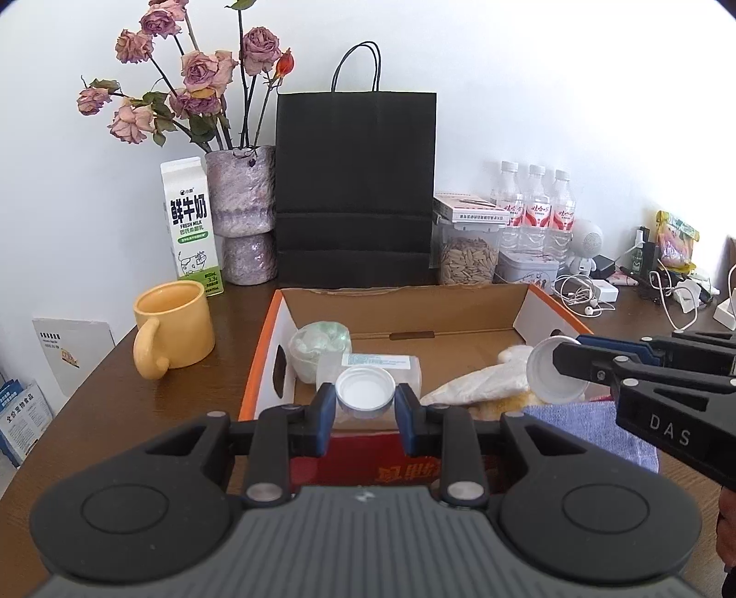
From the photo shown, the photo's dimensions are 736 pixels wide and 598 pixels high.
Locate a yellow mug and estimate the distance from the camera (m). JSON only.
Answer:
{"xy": [172, 329], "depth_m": 0.341}

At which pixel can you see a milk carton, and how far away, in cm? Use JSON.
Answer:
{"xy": [191, 226], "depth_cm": 48.5}

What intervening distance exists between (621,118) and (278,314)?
32.36 inches

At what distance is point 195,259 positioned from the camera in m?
0.51

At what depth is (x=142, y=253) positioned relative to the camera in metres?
0.67

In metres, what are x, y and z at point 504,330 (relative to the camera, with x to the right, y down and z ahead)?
(0.192, 0.033, 0.451)

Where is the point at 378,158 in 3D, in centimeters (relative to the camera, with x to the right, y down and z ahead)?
(1.9, -23.2, 50.1)

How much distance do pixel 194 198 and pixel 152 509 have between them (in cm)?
52.8

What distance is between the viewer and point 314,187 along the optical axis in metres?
0.52

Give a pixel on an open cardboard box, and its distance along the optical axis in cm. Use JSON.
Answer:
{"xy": [414, 305], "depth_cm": 42.2}

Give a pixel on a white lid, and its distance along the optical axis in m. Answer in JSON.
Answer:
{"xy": [365, 393], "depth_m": 0.160}

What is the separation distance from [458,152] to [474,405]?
1.641ft

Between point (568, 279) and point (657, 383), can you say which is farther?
point (568, 279)

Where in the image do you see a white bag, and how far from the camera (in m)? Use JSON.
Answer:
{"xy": [477, 380], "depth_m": 0.295}

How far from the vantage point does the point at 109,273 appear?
2.278 ft

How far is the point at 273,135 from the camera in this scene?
568 millimetres

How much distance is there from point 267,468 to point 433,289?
36.7cm

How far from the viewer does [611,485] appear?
5.0cm

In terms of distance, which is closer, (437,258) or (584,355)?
(584,355)

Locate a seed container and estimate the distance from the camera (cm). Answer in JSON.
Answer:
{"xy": [470, 250], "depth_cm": 55.3}

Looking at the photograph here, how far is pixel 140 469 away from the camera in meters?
0.06

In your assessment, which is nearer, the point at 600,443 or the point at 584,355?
the point at 584,355

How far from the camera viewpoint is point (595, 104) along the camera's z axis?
20.60 inches
